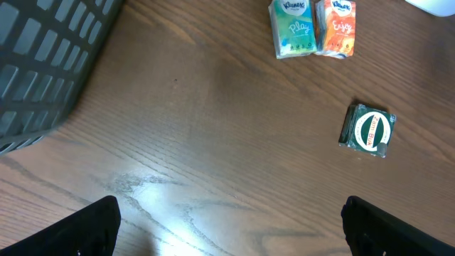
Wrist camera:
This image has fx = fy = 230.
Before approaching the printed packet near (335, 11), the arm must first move 14.1 centimetres right and 7.9 centimetres up.
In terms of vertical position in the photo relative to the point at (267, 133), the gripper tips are further down.
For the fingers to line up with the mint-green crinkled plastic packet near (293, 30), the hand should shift 8.3 centimetres right.
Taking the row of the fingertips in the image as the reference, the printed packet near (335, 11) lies above it.
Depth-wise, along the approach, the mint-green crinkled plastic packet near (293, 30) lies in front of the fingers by 25.4 centimetres.
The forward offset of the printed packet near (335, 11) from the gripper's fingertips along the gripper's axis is 26.9 centimetres.
